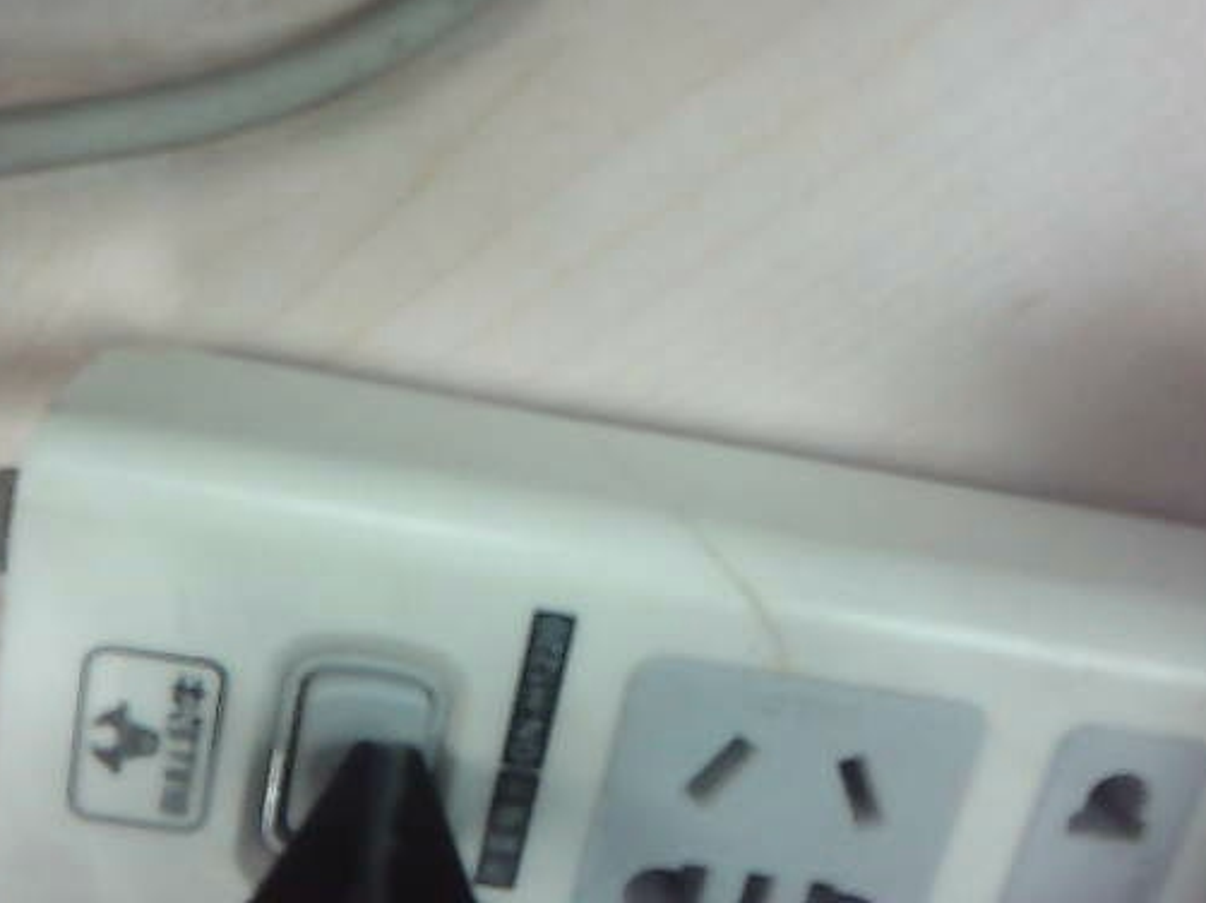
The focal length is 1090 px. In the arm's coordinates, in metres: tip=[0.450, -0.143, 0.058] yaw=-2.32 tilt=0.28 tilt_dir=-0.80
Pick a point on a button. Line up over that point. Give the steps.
Button: at (347, 736)
Going straight down, the gripper lands at: (412, 582)
Error right in the picture ≈ -0.003 m
Error up in the picture ≈ 0.004 m
Picture right, in the arm's axes = (cos(yaw), sin(yaw)) = (cos(-2.32), sin(-2.32)) = (-0.681, -0.732)
Picture up, in the arm's axes = (-sin(yaw), cos(yaw)) = (0.732, -0.681)
Move = error right × picture right + error up × picture up = -0.003 × (-0.681, -0.732) + 0.004 × (0.732, -0.681) = (0.005, -0.001) m
Goal = tip + move = (0.450, -0.143) + (0.005, -0.001) = (0.455, -0.144) m
Distance to move = √(0.005² + (-0.001)²) = 0.005 m
Lined up before moving (within 0.02 m)? 0.005 < 0.02, so yes
